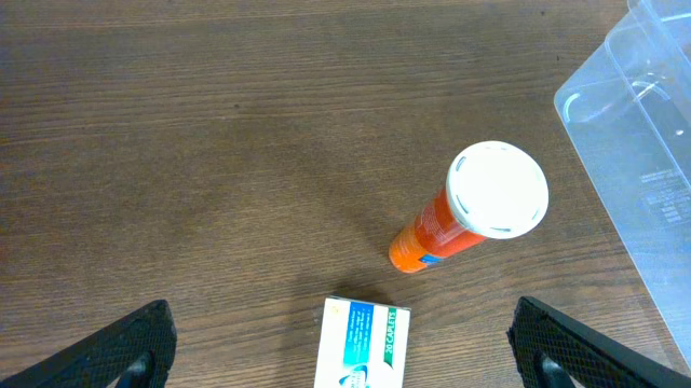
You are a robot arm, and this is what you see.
The distance separating the white cap @ x=498, y=193 from the fingertips is 7 cm.
Measured at the fingertips, my distance to the box @ x=363, y=343 is 12 cm.
